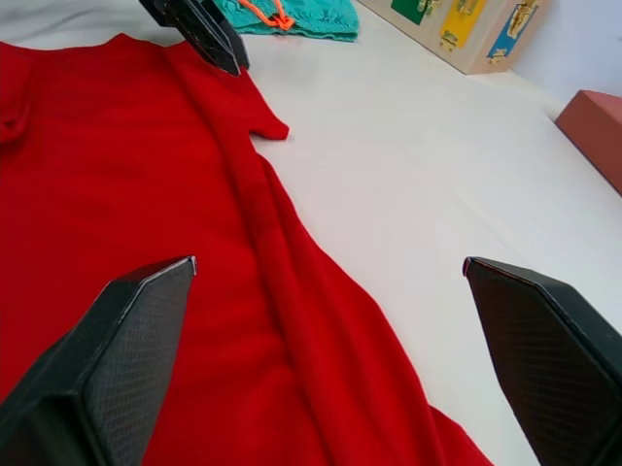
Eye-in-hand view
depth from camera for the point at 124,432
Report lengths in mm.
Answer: 62 millimeters
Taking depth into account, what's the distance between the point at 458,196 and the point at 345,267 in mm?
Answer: 147 millimeters
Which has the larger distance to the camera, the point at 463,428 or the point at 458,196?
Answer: the point at 458,196
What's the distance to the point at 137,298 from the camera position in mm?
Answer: 69 millimeters
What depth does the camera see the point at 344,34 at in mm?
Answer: 539 millimeters
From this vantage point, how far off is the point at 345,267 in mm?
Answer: 241 millimeters
